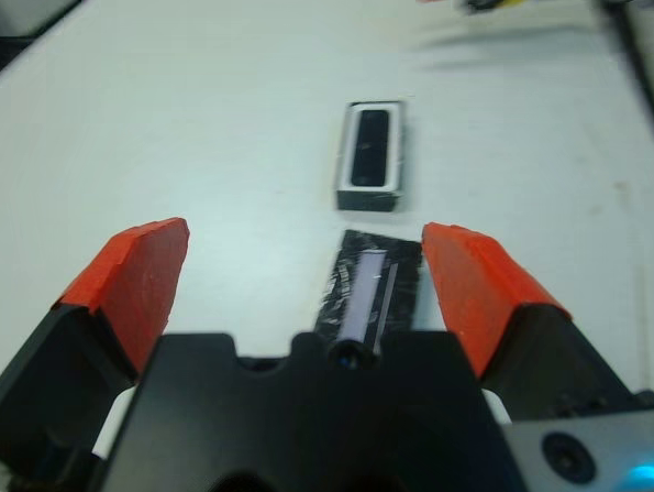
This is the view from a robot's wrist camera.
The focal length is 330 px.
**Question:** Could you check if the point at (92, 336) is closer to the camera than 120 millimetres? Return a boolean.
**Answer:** true

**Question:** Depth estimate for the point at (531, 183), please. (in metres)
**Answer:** 0.267 metres

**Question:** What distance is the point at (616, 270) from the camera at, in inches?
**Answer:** 8.8 inches

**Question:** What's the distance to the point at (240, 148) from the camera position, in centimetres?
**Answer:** 31.8 centimetres

